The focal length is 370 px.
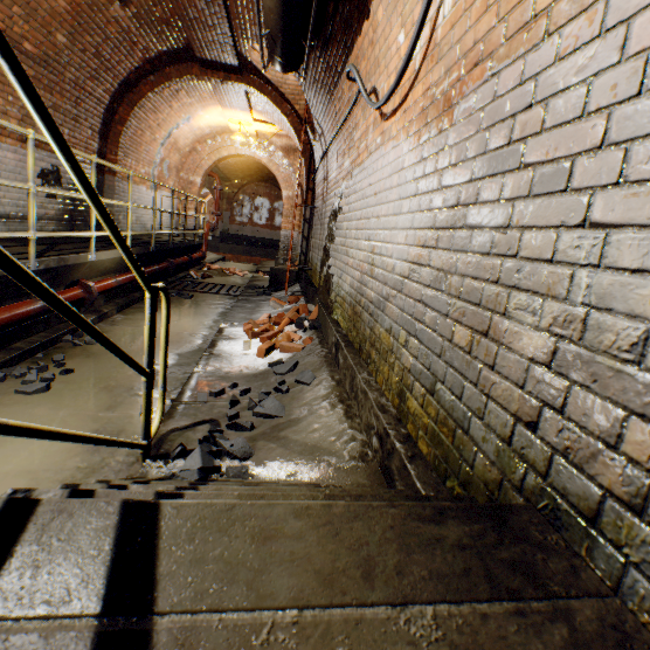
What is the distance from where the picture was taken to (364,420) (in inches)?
93.1

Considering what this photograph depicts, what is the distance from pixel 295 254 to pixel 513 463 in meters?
14.1

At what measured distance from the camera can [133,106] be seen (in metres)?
7.87

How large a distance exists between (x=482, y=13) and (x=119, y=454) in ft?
10.4

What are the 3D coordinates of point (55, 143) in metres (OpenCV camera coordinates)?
(-0.79, -0.54, 1.11)

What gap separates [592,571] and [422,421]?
3.12 feet

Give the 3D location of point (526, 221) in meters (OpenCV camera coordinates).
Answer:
(0.62, -0.32, 1.10)

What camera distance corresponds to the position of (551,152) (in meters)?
1.01

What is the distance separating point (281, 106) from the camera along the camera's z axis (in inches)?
322

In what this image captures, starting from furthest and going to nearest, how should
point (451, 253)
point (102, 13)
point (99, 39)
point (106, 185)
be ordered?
point (106, 185) > point (99, 39) > point (102, 13) > point (451, 253)

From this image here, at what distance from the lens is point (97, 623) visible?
62 centimetres

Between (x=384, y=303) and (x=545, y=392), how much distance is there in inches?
62.0

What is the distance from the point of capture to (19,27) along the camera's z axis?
4.78 meters

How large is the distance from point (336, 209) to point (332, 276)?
94cm

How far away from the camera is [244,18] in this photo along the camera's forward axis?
18.7ft

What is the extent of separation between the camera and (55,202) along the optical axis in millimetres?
6553

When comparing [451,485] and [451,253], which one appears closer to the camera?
[451,485]

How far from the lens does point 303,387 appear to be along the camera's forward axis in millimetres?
3203

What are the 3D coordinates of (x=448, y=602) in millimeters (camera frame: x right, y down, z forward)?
(231, 514, 711)

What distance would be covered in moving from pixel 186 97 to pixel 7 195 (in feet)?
18.7

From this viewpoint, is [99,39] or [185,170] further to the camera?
[185,170]

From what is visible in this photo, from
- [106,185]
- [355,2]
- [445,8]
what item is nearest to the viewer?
[445,8]

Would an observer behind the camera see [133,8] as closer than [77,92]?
Yes
